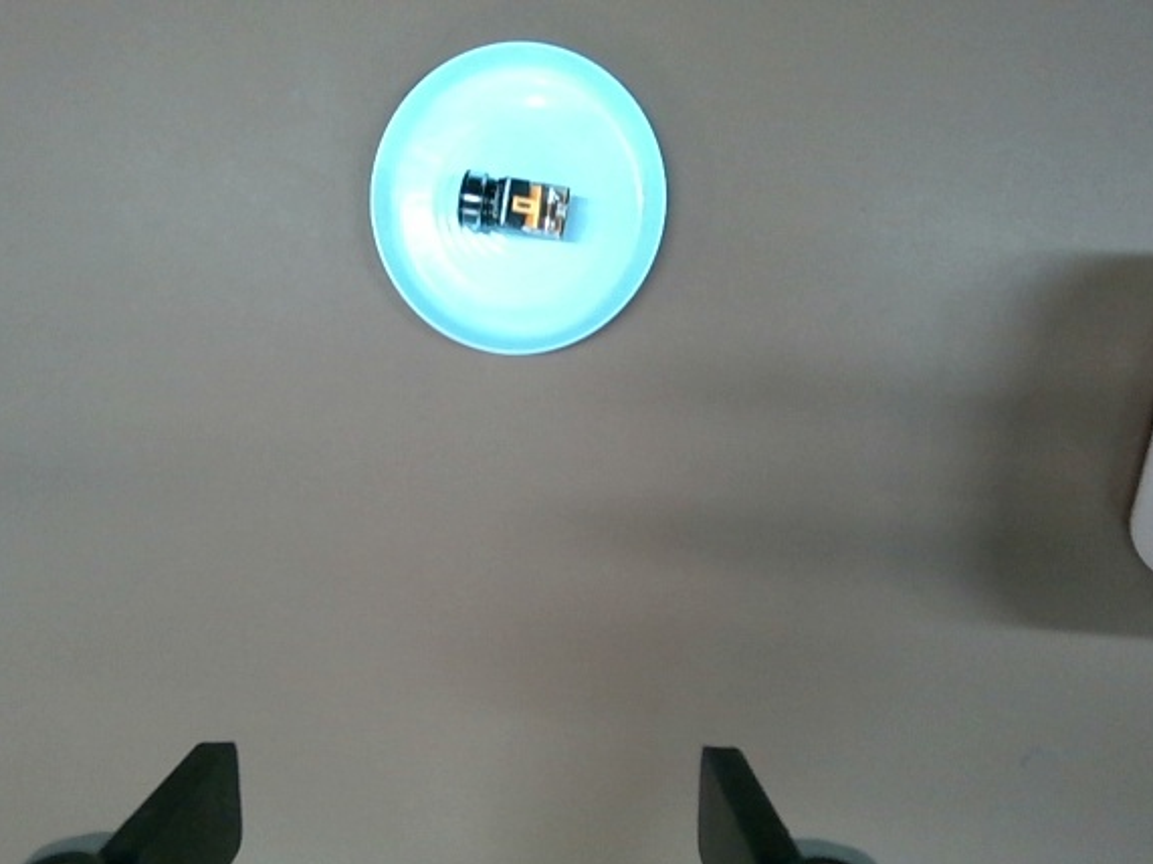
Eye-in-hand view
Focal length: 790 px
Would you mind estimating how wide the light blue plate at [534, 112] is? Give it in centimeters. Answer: Approx. 18.4 centimeters
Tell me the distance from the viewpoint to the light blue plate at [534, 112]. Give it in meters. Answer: Approx. 0.484 meters
